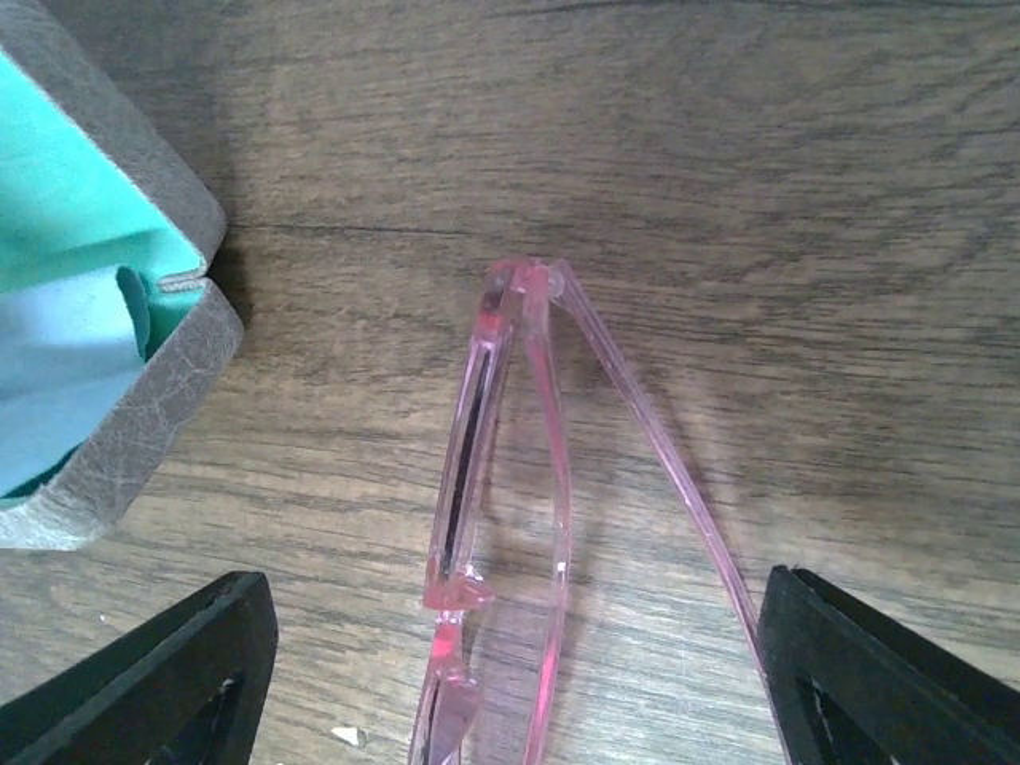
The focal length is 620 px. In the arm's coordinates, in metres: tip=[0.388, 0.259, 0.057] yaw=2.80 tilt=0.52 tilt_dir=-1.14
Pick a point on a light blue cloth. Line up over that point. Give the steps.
Light blue cloth: pixel (72, 333)
Where the gripper would land: (587, 530)
Gap right in the image ≈ -0.126 m
Gap up in the image ≈ 0.042 m
Image right, in the arm's axes = (cos(yaw), sin(yaw)) = (cos(2.80), sin(2.80)) = (-0.942, 0.335)
Image up, in the arm's axes = (-sin(yaw), cos(yaw)) = (-0.335, -0.942)
Move = gap right * image right + gap up * image up = -0.126 * (-0.942, 0.335) + 0.042 * (-0.335, -0.942) = (0.105, -0.082) m
New position = tip + move = (0.388, 0.259) + (0.105, -0.082) = (0.493, 0.177) m
Length of the move = sqrt(0.105^2 + (-0.082)^2) = 0.133 m
Already lined up (within 0.02 m)? 0.133 >= 0.02, so no
